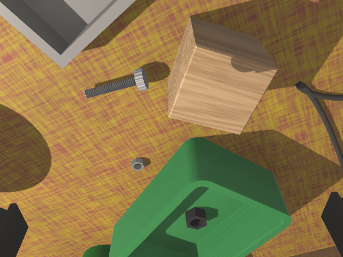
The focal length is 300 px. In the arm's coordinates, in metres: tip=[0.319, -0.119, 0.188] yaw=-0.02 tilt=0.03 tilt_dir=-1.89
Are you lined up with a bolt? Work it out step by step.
Bolt: pixel (121, 85)
Going straight down, the gripper lands at: (170, 59)
Error right in the image ≈ -0.032 m
Error up in the image ≈ -0.013 m
Image right, in the arm's axes = (cos(yaw), sin(yaw)) = (cos(-0.02), sin(-0.02)) = (1.000, -0.020)
Image up, in the arm's axes = (-sin(yaw), cos(yaw)) = (0.020, 1.000)
Move = error right × image right + error up × image up = -0.032 × (1.000, -0.020) + (-0.013) × (0.020, 1.000) = (-0.032, -0.012) m
Goal = tip + move = (0.319, -0.119) + (-0.032, -0.012) = (0.287, -0.131) m
Length of the move = √((-0.032)² + (-0.012)²) = 0.034 m
Lined up (within 0.02 m)? 0.034 ≥ 0.02, so no
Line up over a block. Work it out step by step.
Block: pixel (218, 76)
Going straight down, the gripper lands at: (170, 59)
Error right in the image ≈ 0.025 m
Error up in the image ≈ 0.010 m, ignoring height (the point only appears below the landing spot because of the viewpoint)
Image right, in the arm's axes = (cos(yaw), sin(yaw)) = (cos(-0.02), sin(-0.02)) = (1.000, -0.020)
Image up, in the arm's axes = (-sin(yaw), cos(yaw)) = (0.020, 1.000)
Move = error right × image right + error up × image up = 0.025 × (1.000, -0.020) + 0.010 × (0.020, 1.000) = (0.025, 0.009) m
Goal = tip + move = (0.319, -0.119) + (0.025, 0.009) = (0.344, -0.110) m
Length of the move = √(0.025² + 0.009²) = 0.027 m
Lined up before moving (within 0.02 m)? 0.027 ≥ 0.02, so no
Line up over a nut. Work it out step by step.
Nut: pixel (137, 166)
Going straight down, the gripper lands at: (170, 59)
Error right in the image ≈ -0.031 m
Error up in the image ≈ -0.095 m
Image right, in the arm's axes = (cos(yaw), sin(yaw)) = (cos(-0.02), sin(-0.02)) = (1.000, -0.020)
Image up, in the arm's axes = (-sin(yaw), cos(yaw)) = (0.020, 1.000)
Move = error right × image right + error up × image up = -0.031 × (1.000, -0.020) + (-0.095) × (0.020, 1.000) = (-0.033, -0.094) m
Goal = tip + move = (0.319, -0.119) + (-0.033, -0.094) = (0.286, -0.213) m
Length of the move = √((-0.033)² + (-0.094)²) = 0.100 m
Lined up before moving (within 0.02 m)? 0.100 ≥ 0.02, so no
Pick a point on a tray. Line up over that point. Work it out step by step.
Tray: pixel (222, 211)
Going straight down, the gripper lands at: (170, 59)
Error right in the image ≈ 0.046 m
Error up in the image ≈ -0.159 m
Image right, in the arm's axes = (cos(yaw), sin(yaw)) = (cos(-0.02), sin(-0.02)) = (1.000, -0.020)
Image up, in the arm's axes = (-sin(yaw), cos(yaw)) = (0.020, 1.000)
Move = error right × image right + error up × image up = 0.046 × (1.000, -0.020) + (-0.159) × (0.020, 1.000) = (0.043, -0.160) m
Goal = tip + move = (0.319, -0.119) + (0.043, -0.160) = (0.362, -0.279) m
Length of the move = √(0.043² + (-0.160)²) = 0.166 m
Lined up before moving (within 0.02 m)? 0.166 ≥ 0.02, so no
